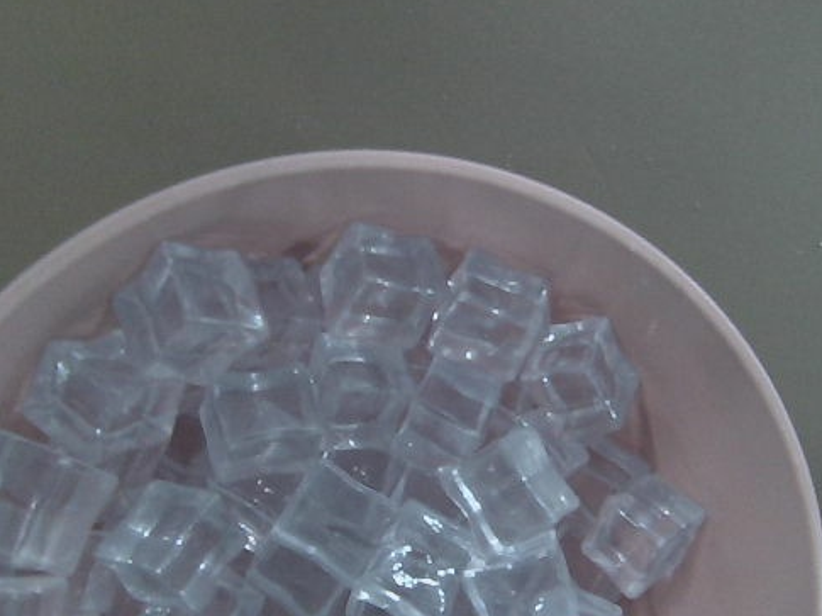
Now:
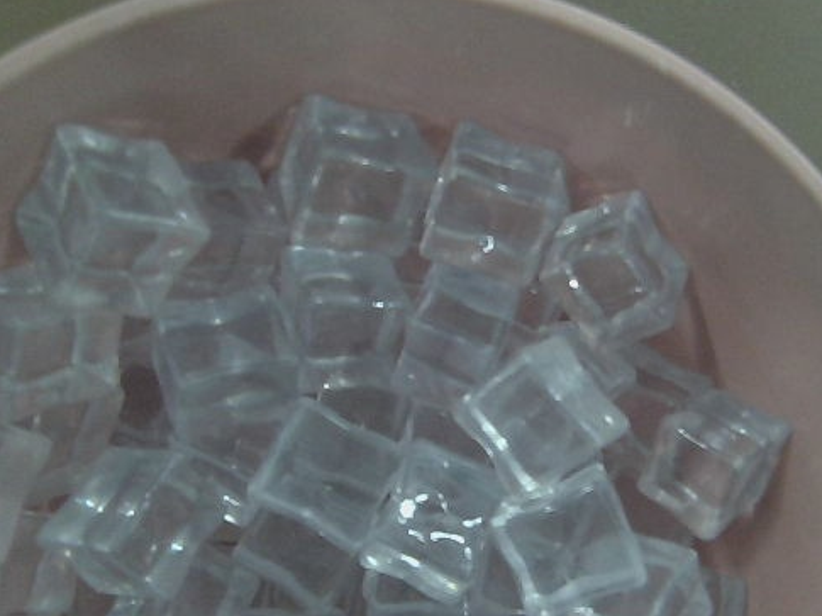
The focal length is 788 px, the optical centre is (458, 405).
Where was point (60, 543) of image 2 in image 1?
[113, 560]
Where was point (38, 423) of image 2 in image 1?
[110, 464]
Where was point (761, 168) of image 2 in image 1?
[700, 324]
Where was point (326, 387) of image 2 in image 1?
[338, 447]
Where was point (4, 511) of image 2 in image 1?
[75, 532]
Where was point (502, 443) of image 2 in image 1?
[477, 507]
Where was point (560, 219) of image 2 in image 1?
[541, 330]
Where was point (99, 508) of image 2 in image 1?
[145, 533]
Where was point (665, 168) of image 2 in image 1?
[627, 307]
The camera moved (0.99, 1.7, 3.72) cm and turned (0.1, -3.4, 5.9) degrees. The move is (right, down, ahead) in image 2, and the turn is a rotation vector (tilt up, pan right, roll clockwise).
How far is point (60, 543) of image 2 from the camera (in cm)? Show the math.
In image 1: (113, 560)
Lens distortion: small
Without the rotation = (113, 560) rotated by (-0.1, 3.4, -5.9) degrees = (184, 589)
Shift in x = 184 − 60 = 124 px
Pixels from centre = 184 − 458 = -274 px
Depth = (focal length × move right − pixels from centre × move ahead) ÷ shift = (788 × 0.99 − (-274) × 3.72) ÷ 124 = (780.12 − (-1019.28)) ÷ 124 = 1799.4 ÷ 124 = 14.5 cm
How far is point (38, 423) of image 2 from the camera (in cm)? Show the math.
In image 1: (110, 464)
Lens distortion: small
Without the rotation = (110, 464) rotated by (-0.1, 3.4, -5.9) degrees = (172, 496)
Shift in x = 172 − 38 = 134 px
Pixels from centre = 172 − 458 = -286 px
Depth = (focal length × move right − pixels from centre × move ahead) ÷ shift = (788 × 0.99 − (-286) × 3.72) ÷ 134 = (780.12 − (-1063.92)) ÷ 134 = 1844.04 ÷ 134 = 13.8 cm
